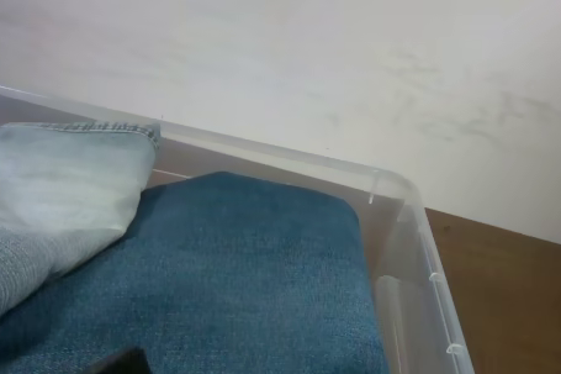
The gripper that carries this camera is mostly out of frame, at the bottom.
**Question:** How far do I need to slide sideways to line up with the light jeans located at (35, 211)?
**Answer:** 0.167 meters to the left

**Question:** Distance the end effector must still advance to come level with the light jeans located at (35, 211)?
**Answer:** 0.126 meters

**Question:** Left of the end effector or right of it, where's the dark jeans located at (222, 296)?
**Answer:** left

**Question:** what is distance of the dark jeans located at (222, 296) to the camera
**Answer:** 0.187 meters

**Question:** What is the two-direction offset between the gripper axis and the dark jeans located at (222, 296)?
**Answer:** 0.056 meters to the left, 0.039 meters down

